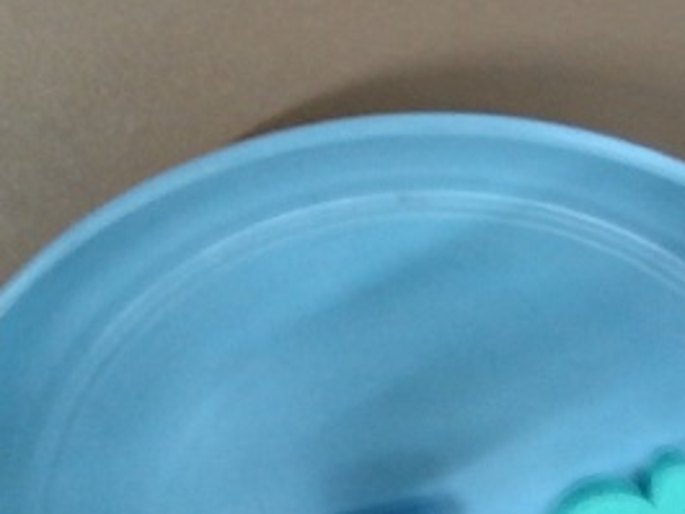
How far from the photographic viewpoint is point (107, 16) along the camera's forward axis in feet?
0.572

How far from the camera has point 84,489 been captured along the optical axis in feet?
0.636

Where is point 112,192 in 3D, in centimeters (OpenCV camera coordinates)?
(-4.0, -1.1, 18.4)

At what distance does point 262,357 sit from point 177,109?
0.154 feet

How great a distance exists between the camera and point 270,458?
0.634 feet

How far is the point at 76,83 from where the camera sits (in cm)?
17.8

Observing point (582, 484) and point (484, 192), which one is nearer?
point (484, 192)

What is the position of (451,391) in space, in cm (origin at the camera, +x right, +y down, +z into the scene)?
(2.1, 2.5, 18.6)

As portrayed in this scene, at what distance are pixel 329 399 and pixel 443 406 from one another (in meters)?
0.021

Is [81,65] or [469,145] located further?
[81,65]

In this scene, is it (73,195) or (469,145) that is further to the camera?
(73,195)

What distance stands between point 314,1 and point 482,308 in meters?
0.061

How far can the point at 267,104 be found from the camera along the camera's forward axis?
17.7 centimetres

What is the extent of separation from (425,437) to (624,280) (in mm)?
48

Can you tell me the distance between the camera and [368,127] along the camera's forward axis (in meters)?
0.153

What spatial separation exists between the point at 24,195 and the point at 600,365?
0.109 m

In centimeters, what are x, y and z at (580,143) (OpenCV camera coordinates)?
(3.6, -1.7, 15.0)

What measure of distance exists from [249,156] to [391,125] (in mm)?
22

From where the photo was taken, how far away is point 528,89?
0.566 feet

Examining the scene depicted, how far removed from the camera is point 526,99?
0.567 feet

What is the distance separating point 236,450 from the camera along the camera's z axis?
193 mm
